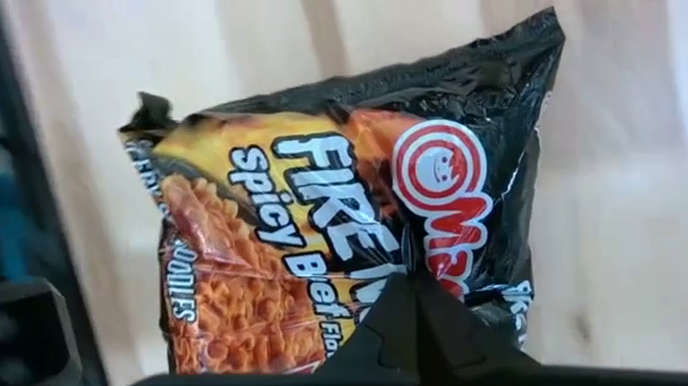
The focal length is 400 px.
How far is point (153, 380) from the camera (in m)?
0.035
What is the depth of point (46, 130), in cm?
15.6
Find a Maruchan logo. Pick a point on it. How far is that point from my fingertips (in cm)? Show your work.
Where the fingertips would meet: pixel (406, 293), depth ≈ 10.9 cm
Maruchan logo: pixel (439, 162), depth ≈ 9.4 cm
Ahead = object depth − fingertip depth = 9.4 − 10.9 = -1.5 cm
Right of the fingertips ≈ 0.6 cm
Down from the fingertips ≈ -3.4 cm
Distance = √(ahead² + right² + down²) = √((-1.5)² + 0.6² + (-3.4)²) = 3.8 cm
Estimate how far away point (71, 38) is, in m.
0.145
